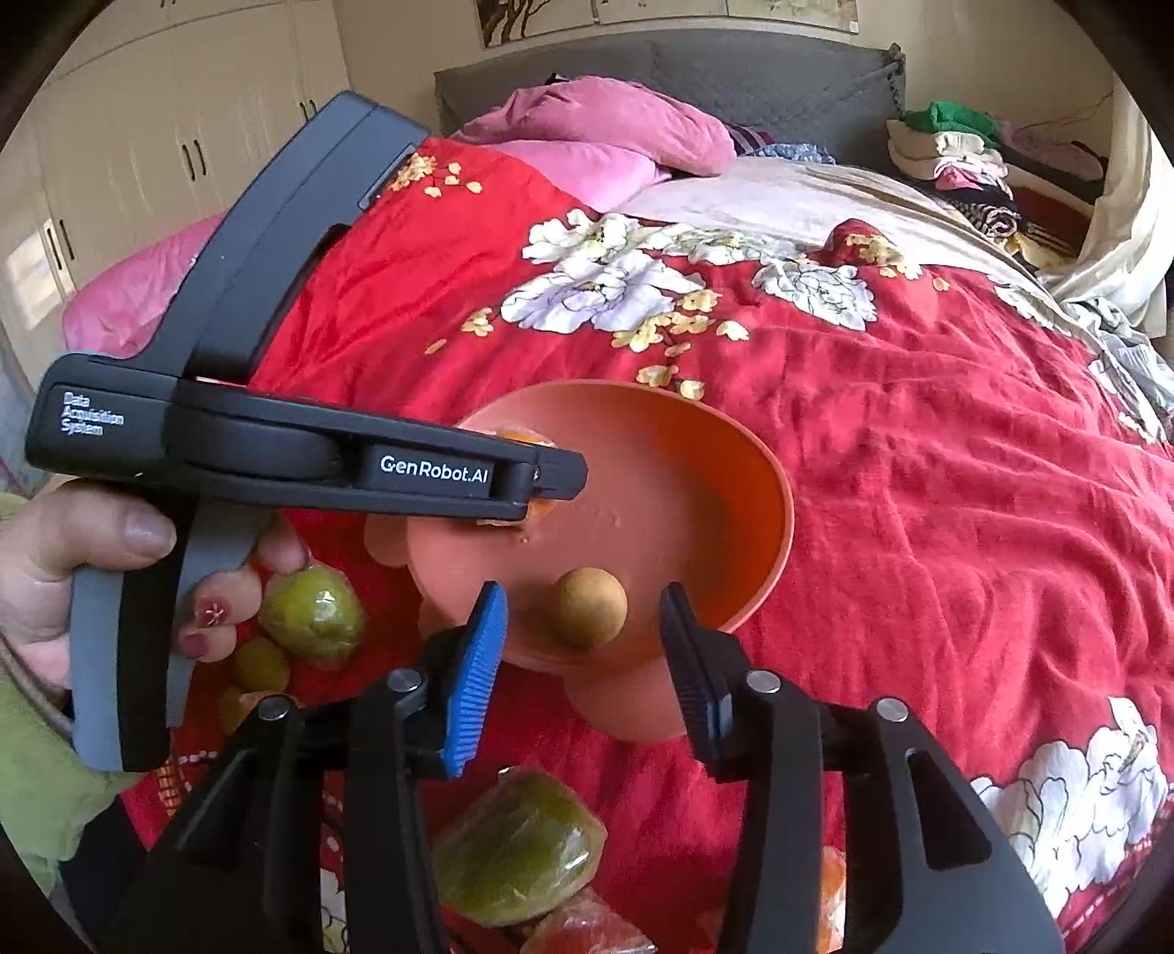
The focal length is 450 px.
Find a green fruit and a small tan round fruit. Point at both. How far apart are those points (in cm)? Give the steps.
Green fruit: at (312, 610), depth: about 14.2 cm
Small tan round fruit: at (588, 610), depth: about 13.8 cm
Difference across the image: about 10.4 cm
Depth difference = 14.2 - 13.8 = 0.4 cm
Distance = sqrt(difference across the image^2 + depth difference^2) = sqrt(10.4^2 + 0.4^2) = 10.4 cm
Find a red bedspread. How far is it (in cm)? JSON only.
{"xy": [894, 398], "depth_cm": 19.4}
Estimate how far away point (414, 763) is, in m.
0.06
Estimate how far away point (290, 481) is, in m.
0.07
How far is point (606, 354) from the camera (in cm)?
26.0
